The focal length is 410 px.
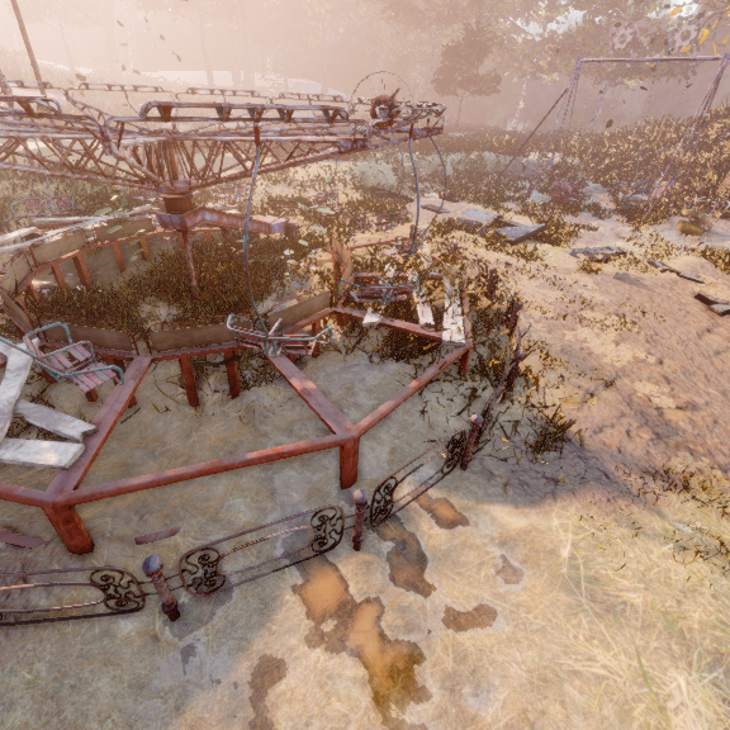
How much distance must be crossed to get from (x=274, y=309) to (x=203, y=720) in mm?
7265

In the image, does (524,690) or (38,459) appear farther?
(38,459)

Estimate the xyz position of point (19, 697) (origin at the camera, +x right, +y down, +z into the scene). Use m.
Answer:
(-2.97, 2.85, 3.38)

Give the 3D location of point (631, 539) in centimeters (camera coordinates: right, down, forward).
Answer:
(310, 203, 482)

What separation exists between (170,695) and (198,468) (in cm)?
199

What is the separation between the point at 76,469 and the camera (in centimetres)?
430

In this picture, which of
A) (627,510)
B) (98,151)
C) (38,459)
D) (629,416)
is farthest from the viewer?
(98,151)

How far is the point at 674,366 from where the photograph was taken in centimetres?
807

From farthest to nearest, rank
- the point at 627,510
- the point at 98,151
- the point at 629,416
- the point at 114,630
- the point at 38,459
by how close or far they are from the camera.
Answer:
the point at 98,151
the point at 629,416
the point at 627,510
the point at 38,459
the point at 114,630

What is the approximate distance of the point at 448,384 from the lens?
7.22m

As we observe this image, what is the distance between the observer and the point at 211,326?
6.25 meters

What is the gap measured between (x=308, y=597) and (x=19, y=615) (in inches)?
111

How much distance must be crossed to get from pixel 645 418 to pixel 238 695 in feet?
22.4

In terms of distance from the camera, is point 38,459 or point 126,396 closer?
point 38,459

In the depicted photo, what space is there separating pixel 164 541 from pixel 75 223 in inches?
441

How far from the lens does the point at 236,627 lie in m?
3.96

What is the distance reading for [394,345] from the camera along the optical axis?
320 inches

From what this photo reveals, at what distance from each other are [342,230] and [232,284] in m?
5.55

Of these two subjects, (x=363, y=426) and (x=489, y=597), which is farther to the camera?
(x=363, y=426)

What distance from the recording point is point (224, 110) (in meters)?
3.54

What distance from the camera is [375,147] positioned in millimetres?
6777

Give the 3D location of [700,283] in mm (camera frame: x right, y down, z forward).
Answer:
(10316, -2523, 12839)

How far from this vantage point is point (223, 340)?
21.2 feet
